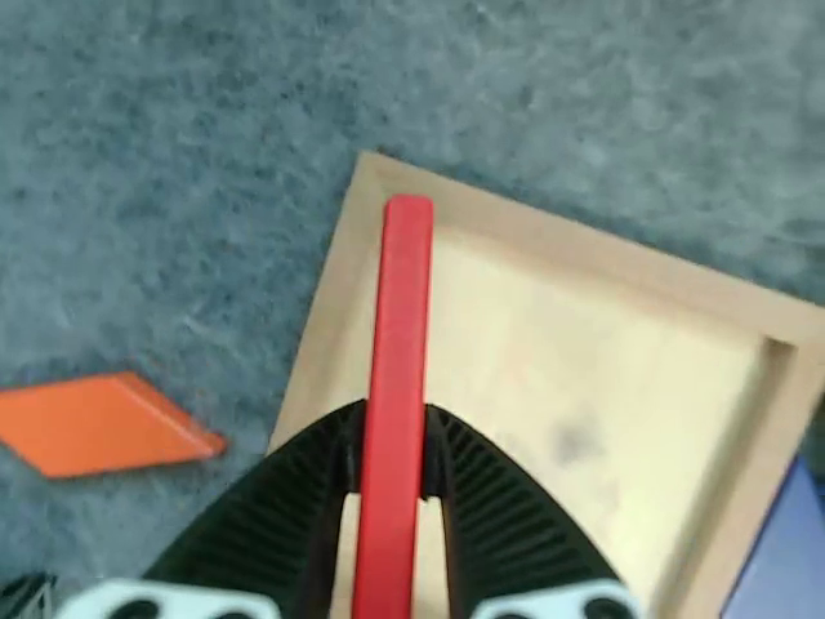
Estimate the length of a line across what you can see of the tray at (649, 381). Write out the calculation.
Actual size ≈ 12.0 cm
Edge pixels: (311, 313), (782, 476)
Size in the image = sqrt((782 - 311)^2 + (476 - 313)^2) = 498 px
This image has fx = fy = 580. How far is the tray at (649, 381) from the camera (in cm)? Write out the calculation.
Depth = focal length * actual size / size in the image = 580 * 12.0 / 498 = 14.0 cm
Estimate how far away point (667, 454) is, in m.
0.146
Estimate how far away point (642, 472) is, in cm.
14.7
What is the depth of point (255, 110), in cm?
15.1
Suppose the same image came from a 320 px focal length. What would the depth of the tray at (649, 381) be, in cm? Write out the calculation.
Depth = focal length * actual size / size in the image = 320 * 12.0 / 498 = 7.7 cm
